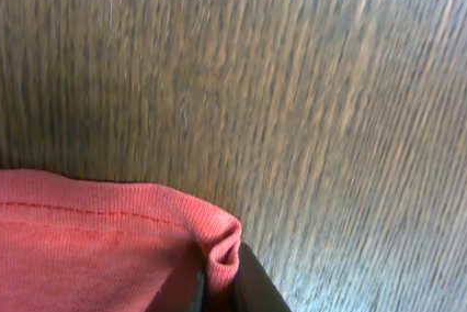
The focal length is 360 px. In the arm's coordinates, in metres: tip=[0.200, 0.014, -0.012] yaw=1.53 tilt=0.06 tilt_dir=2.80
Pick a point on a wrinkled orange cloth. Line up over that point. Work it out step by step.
Wrinkled orange cloth: at (20, 247)
Spot straight below the gripper: (215, 260)
Gap right in the picture ≈ -0.049 m
Gap up in the picture ≈ 0.006 m
Picture right, in the arm's axes = (cos(yaw), sin(yaw)) = (cos(1.53), sin(1.53)) = (0.041, 0.999)
Picture up, in the arm's axes = (-sin(yaw), cos(yaw)) = (-0.999, 0.041)
Move = gap right · picture right + gap up · picture up = -0.049 · (0.041, 0.999) + 0.006 · (-0.999, 0.041) = (-0.008, -0.049) m
Target = tip + move = (0.200, 0.014) + (-0.008, -0.049) = (0.192, -0.035) m
Distance to move = √((-0.008)² + (-0.049)²) = 0.050 m
Already lined up (within 0.02 m)? 0.050 ≥ 0.02, so no
